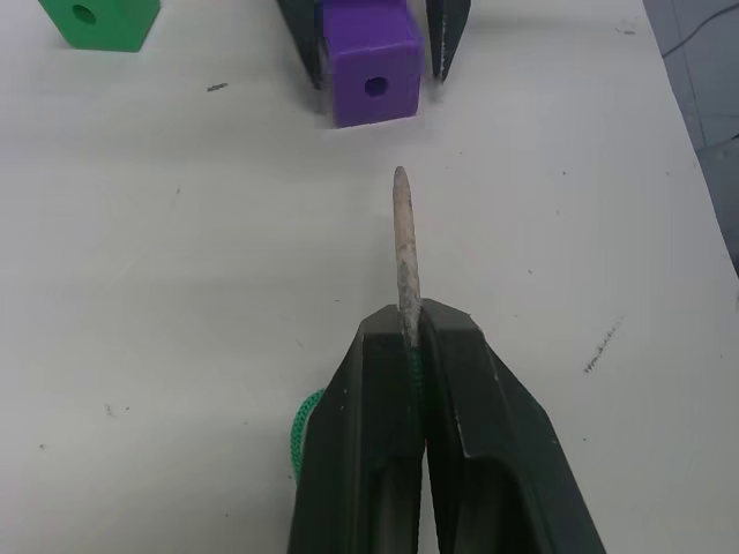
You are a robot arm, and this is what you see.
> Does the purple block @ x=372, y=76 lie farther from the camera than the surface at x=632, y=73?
no
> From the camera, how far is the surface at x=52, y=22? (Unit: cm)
I'd estimate 18.2 centimeters.
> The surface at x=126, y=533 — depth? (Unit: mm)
Its depth is about 99 millimeters.
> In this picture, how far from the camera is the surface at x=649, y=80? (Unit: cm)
Roughly 16.0 centimeters from the viewpoint.
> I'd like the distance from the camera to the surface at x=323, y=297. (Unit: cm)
12.3 centimeters, roughly.
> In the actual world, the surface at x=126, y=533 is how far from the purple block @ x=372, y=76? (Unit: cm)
I'd say 13.4 centimeters.
